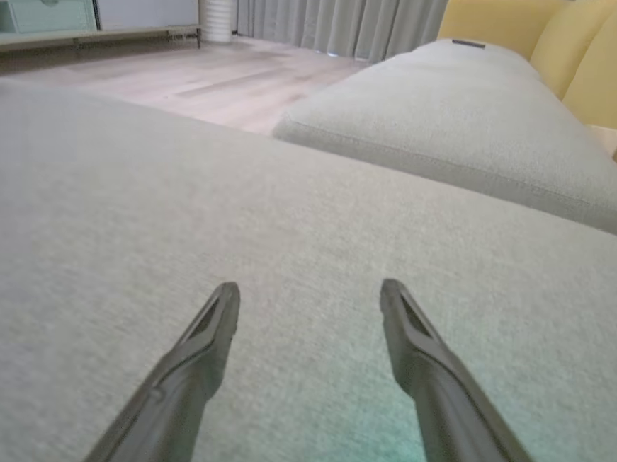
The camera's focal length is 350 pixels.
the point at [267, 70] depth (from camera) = 2551 mm
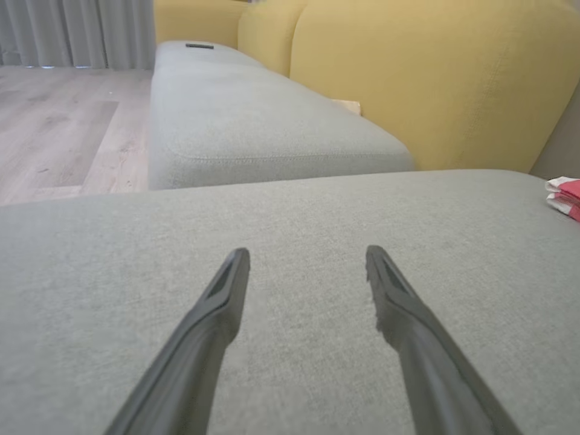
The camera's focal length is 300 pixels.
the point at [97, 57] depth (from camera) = 2989 mm
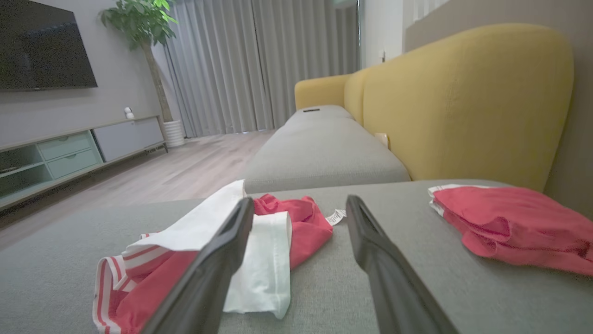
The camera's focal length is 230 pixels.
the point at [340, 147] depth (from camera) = 844 mm
